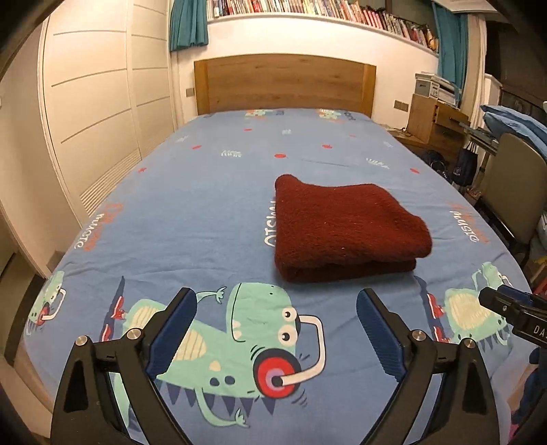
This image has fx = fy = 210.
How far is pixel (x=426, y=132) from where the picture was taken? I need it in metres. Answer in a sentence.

Pixel (x=426, y=132) sits about 1.398 meters away.

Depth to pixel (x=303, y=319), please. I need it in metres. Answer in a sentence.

It's 0.224 meters away.

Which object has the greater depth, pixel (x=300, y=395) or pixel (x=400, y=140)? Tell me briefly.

Looks like pixel (x=400, y=140).

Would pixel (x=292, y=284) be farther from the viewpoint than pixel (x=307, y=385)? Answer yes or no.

yes

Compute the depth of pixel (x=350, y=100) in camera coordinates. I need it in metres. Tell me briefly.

Approximately 1.573 meters.

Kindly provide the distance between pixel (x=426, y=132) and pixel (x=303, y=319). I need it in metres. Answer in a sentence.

It comes to 2.048 meters.

